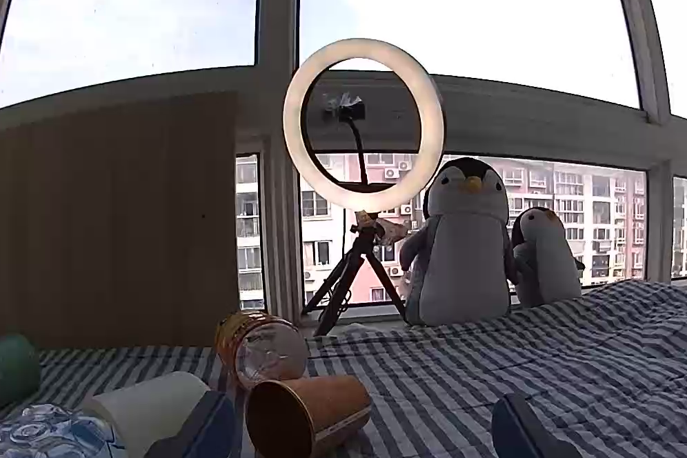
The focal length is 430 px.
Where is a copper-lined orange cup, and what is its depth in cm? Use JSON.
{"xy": [307, 402], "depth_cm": 28.0}
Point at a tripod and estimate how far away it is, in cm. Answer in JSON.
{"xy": [368, 231], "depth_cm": 64.0}
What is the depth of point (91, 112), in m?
0.562
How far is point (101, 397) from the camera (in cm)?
24.9
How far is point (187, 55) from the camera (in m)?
0.629
